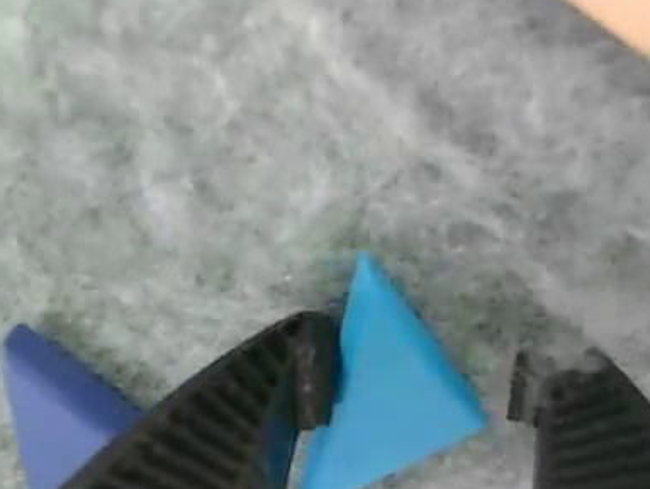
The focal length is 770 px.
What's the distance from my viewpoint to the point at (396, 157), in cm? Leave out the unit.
10.4
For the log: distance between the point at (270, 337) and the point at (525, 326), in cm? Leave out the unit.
3.8
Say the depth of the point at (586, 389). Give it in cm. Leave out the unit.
10.5
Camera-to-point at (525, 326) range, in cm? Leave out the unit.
11.6
